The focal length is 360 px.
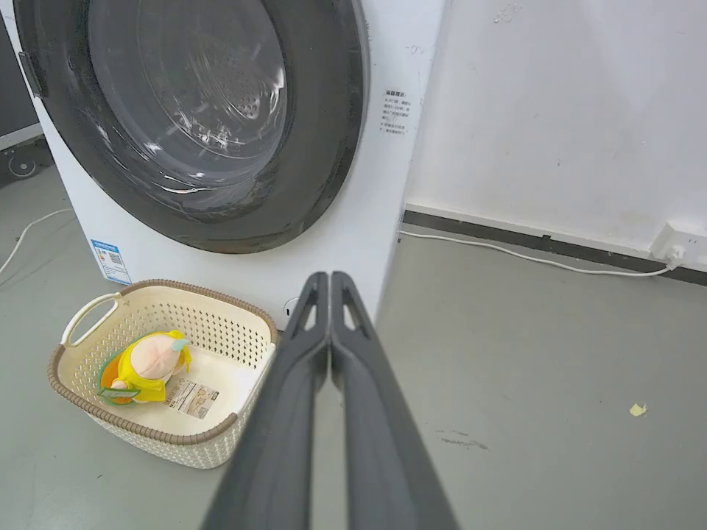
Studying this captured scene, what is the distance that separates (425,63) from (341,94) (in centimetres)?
9.2

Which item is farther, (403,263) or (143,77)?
(403,263)

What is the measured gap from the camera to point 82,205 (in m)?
0.634

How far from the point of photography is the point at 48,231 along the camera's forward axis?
3.061 ft

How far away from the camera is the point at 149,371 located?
1.657 ft

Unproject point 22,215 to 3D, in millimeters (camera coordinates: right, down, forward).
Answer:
(-994, -150, 982)

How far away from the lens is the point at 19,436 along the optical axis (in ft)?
1.706

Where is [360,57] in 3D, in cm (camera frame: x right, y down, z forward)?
(0.6, -20.2, 34.9)

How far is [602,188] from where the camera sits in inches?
37.09

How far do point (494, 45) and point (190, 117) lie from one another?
0.675 metres

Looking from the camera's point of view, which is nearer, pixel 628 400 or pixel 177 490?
pixel 177 490

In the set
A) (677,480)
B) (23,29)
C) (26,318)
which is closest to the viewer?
(23,29)

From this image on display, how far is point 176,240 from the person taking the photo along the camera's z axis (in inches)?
22.33

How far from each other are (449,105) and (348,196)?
1.857 ft

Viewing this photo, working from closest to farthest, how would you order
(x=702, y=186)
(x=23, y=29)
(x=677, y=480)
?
1. (x=23, y=29)
2. (x=677, y=480)
3. (x=702, y=186)

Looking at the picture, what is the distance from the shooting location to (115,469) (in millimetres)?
510

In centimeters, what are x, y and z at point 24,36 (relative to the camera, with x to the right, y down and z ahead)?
(-43.0, -30.1, 41.8)

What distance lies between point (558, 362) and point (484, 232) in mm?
424

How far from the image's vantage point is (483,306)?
2.897ft

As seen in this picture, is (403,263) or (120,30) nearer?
(120,30)

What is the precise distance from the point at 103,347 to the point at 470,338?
70.0 cm

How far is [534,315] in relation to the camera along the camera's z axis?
876 millimetres

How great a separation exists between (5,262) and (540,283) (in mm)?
1367
